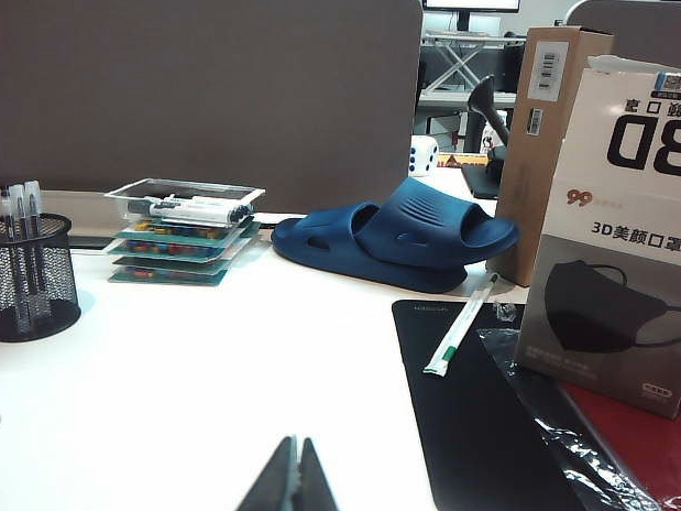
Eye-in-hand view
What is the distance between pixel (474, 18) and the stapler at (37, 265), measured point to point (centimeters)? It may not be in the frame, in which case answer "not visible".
not visible
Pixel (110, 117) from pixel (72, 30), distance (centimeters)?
Between pixel (110, 117) and pixel (72, 30), the distance is 12 centimeters.
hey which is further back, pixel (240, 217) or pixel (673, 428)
Between pixel (240, 217) and pixel (673, 428), the one lying at greater depth is pixel (240, 217).
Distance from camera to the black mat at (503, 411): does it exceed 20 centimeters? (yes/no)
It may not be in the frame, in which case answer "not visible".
Yes
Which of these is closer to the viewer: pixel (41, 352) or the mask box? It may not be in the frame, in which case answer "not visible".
Measured from the camera, the closer of pixel (41, 352) and the mask box is the mask box.
